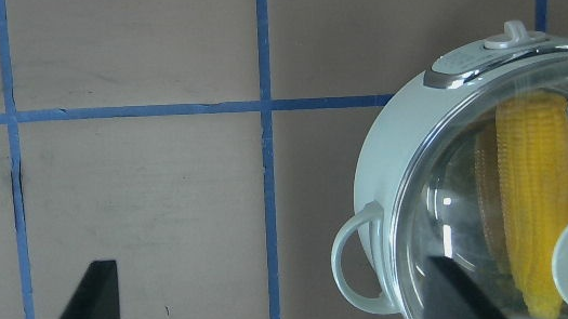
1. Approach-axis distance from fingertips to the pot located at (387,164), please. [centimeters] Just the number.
18.7
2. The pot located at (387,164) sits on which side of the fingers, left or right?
right
